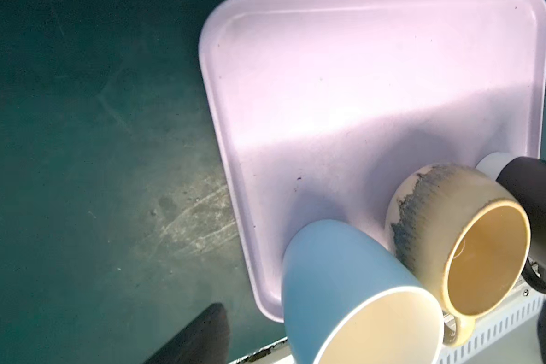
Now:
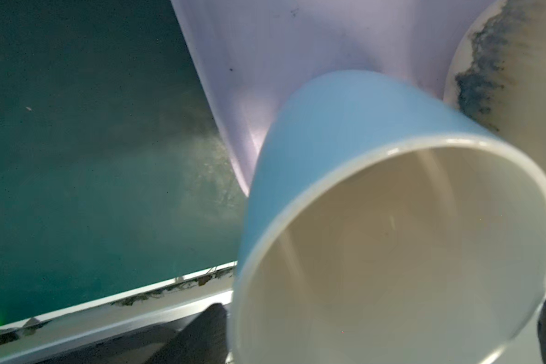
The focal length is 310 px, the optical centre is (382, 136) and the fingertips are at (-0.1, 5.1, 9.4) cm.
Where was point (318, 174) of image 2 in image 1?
[333, 320]
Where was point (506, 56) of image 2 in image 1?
[416, 222]
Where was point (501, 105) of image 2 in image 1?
[415, 247]
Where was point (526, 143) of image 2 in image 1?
[427, 270]
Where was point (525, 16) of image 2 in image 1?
[423, 201]
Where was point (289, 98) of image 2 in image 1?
[292, 241]
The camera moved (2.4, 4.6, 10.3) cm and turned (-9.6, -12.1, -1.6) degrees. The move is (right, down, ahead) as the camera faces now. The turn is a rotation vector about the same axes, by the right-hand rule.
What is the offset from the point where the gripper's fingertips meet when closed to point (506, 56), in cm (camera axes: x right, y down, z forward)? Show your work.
In image 1: (416, 222)
Lens distortion: small, but non-square pixels can throw off triangulation
Estimated depth ~ 11.4 cm
Right of the camera ~ 4.6 cm
Down from the camera ~ -2.7 cm
From the fingertips = (right, down, depth) - fingertips = (4.6, -2.7, 11.4) - (-0.1, 5.1, 9.4) = (4.7, -7.8, 2.0) cm
Between the fingers? no
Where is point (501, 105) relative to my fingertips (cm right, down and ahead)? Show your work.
In image 1: (415, 247)
Lens distortion: small, but non-square pixels can throw off triangulation
Estimated depth ~ 11.3 cm
Right of the camera = (x - centre x) * depth / focal length = (501 - 382) * 11.3 / 310 = 4.3 cm
Down from the camera = (y - centre y) * depth / focal length = (105 - 136) * 11.3 / 310 = -1.1 cm
From the fingertips = (right, down, depth) - fingertips = (4.3, -1.1, 11.3) - (-0.1, 5.1, 9.4) = (4.4, -6.2, 1.9) cm
Between the fingers? no
